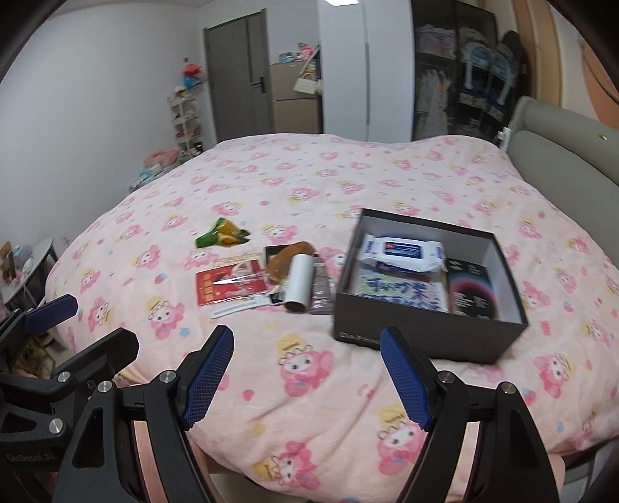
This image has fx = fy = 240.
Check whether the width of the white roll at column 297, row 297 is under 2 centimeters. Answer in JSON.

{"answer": false}

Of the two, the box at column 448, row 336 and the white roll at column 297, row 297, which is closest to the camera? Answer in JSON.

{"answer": "box"}

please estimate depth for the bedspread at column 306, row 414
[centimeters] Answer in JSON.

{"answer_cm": 27.1}

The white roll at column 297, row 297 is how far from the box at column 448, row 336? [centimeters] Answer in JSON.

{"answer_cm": 24.2}

